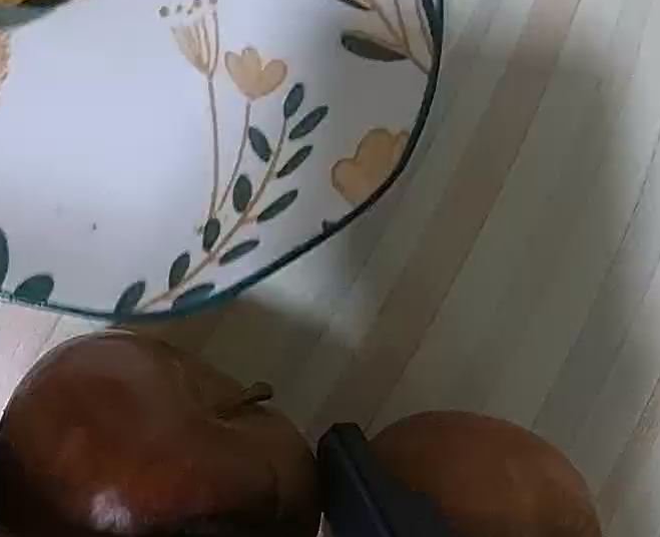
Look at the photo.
### From where the camera sits, does the spot at (448, 121) lie nearer than the spot at (0, 201)? Return JSON.
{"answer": false}

### If you stretched a string from the spot at (89, 234) straight to the spot at (212, 266), how long would it be? Answer in cm. Round it. Return JSON.
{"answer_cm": 3}

### what depth is the spot at (212, 266) at
Answer in cm. Round it. Return JSON.
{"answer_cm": 13}

### Find the depth of the spot at (373, 130). Answer in cm. Round it. Return JSON.
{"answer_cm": 14}

